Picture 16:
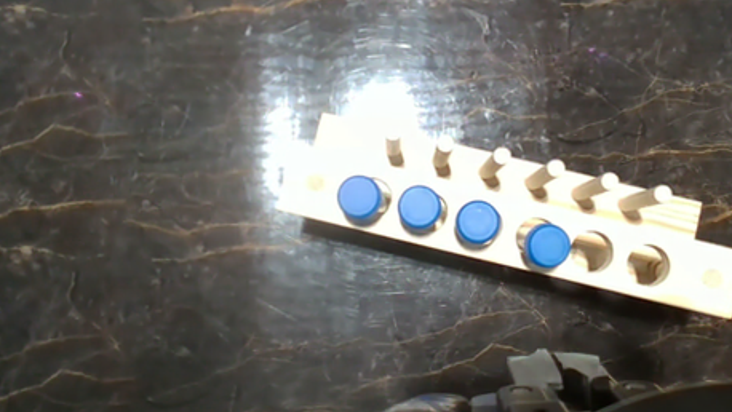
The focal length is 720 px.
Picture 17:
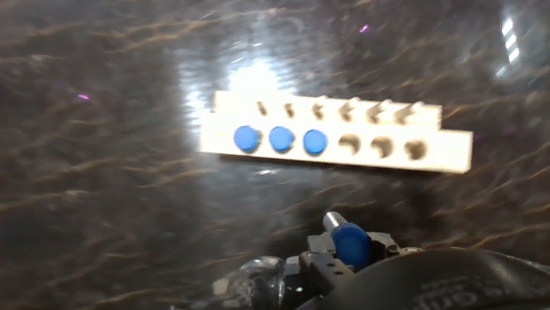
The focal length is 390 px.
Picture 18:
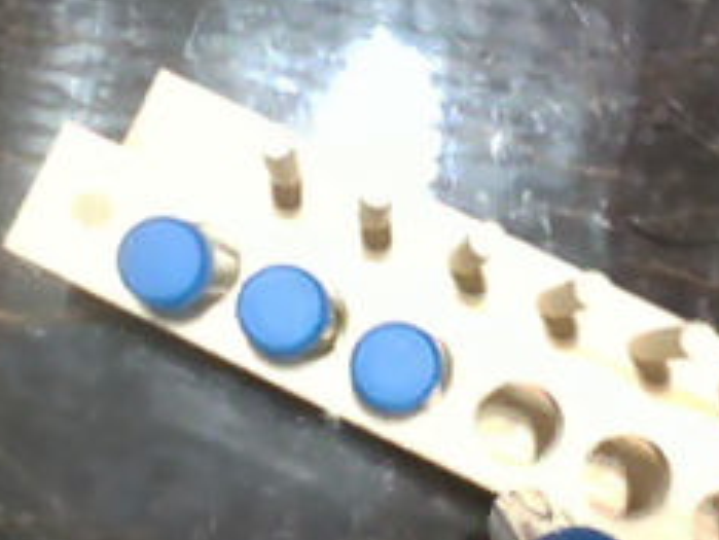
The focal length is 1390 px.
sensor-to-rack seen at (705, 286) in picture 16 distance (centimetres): 37.2
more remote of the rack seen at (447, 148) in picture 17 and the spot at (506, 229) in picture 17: spot at (506, 229) in picture 17
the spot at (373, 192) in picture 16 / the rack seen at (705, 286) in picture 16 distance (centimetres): 18.4
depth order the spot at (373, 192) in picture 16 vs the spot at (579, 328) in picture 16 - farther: spot at (579, 328) in picture 16
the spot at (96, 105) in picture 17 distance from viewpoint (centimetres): 42.0
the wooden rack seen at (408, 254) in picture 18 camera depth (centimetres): 40.5
